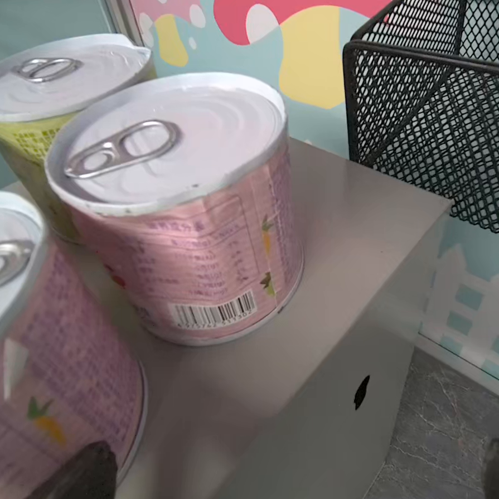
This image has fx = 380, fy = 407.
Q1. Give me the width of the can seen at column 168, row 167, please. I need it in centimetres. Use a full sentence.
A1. Edge to edge, the can seen at column 168, row 167 spans 6.3 cm.

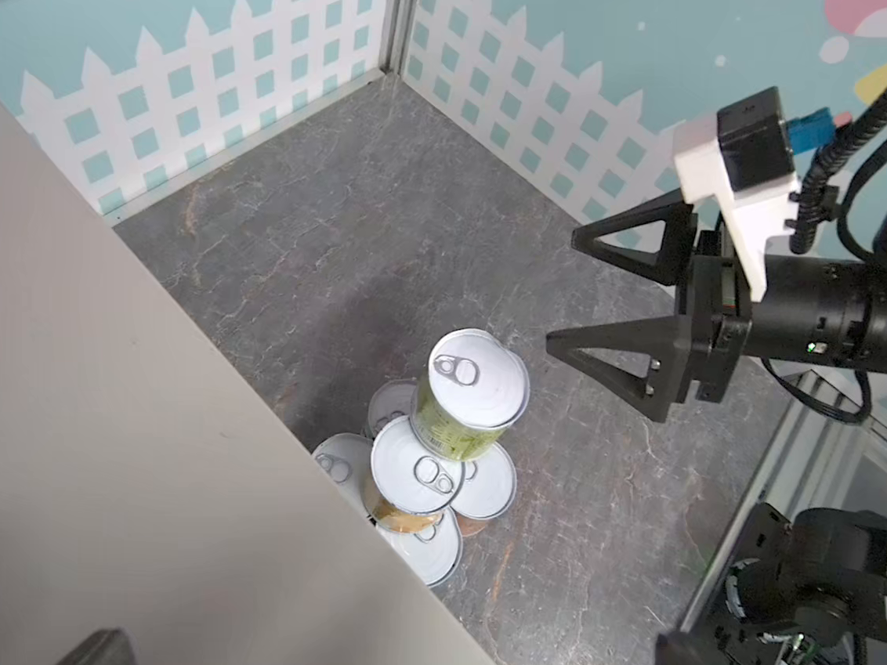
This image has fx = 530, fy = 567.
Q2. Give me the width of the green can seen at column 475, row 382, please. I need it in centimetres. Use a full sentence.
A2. Edge to edge, the green can seen at column 475, row 382 spans 9.1 cm.

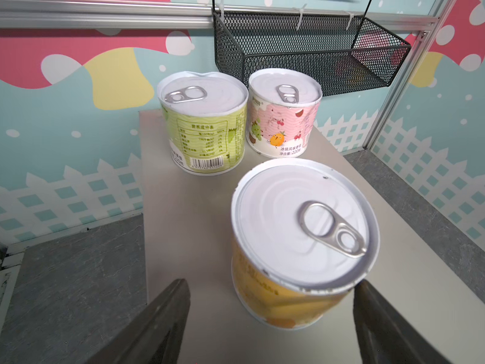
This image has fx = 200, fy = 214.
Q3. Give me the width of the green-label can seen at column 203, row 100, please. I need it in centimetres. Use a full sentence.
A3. Edge to edge, the green-label can seen at column 203, row 100 spans 6.4 cm.

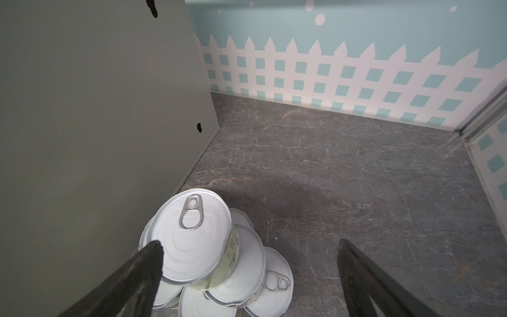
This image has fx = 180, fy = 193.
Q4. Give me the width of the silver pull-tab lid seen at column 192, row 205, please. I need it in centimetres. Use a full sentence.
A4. Edge to edge, the silver pull-tab lid seen at column 192, row 205 spans 2.0 cm.

